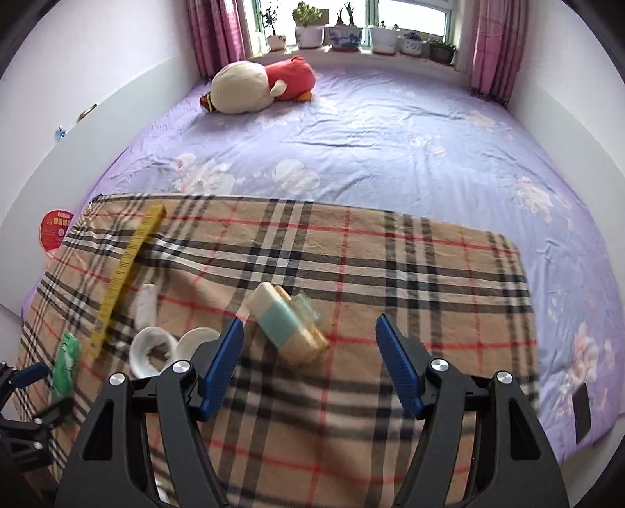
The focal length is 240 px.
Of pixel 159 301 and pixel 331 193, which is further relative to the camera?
pixel 331 193

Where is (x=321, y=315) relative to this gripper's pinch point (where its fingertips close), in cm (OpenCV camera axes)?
(0.5, 0.1, 2.1)

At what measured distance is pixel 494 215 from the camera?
52.5 cm

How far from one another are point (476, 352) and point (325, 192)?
51.9 centimetres

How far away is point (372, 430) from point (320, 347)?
0.059 meters

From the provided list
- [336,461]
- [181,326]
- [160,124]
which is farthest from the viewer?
[160,124]

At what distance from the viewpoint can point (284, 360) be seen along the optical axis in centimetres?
12.9

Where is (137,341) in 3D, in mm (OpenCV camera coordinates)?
(-124, 60, 129)

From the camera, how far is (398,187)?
0.586 m

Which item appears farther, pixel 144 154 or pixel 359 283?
pixel 144 154

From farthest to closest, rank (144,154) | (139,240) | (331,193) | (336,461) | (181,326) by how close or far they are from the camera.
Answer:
(144,154), (331,193), (139,240), (181,326), (336,461)

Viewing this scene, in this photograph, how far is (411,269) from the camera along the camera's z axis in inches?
6.49

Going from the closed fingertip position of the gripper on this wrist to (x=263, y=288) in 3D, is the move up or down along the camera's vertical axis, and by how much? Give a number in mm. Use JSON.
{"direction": "up", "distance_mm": 19}

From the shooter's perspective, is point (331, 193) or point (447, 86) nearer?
point (331, 193)

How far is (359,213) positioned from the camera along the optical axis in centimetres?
19.9

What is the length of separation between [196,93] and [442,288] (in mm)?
1645

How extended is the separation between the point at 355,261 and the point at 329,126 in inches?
31.02

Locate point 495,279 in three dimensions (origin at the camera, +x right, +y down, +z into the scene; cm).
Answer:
(15.0, 1.8, 15.4)

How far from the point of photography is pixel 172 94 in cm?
101.7

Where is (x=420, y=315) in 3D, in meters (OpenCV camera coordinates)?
(0.072, 0.039, 0.145)

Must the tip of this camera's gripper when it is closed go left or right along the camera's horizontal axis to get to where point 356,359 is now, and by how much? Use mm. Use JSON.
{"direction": "right", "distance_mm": 25}

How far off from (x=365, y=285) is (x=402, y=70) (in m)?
1.674

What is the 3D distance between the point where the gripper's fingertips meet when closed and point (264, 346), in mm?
34

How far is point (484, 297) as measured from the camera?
5.75 inches

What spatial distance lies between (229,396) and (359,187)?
0.562m

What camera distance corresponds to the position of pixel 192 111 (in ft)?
3.325

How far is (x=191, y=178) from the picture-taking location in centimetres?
65.4
